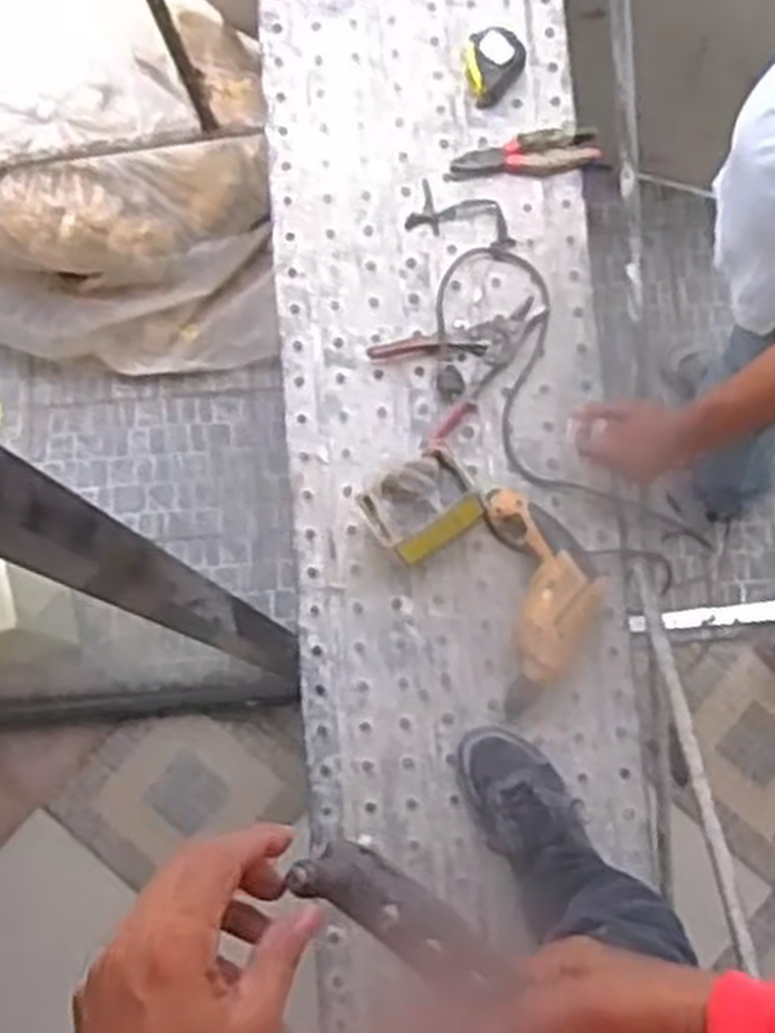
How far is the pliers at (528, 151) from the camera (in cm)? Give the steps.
Edge pixels: (449, 169), (603, 149)
True size across the line of sight ≈ 21.1 cm
Apparent size = √((603 − 449)² + (169 − 149)²) = 155 px
Focal length ≈ 1130 px
Depth = focal length × true size ÷ apparent size = 1130 × 21.1 ÷ 155 = 153.8 cm
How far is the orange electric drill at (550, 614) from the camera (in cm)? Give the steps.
Edge pixels: (498, 488), (525, 712)
True size across the line of sight ≈ 27.9 cm
Apparent size = √((525 − 498)² + (712 − 488)²) = 226 px
Depth = focal length × true size ÷ apparent size = 1130 × 27.9 ÷ 226 = 139.5 cm
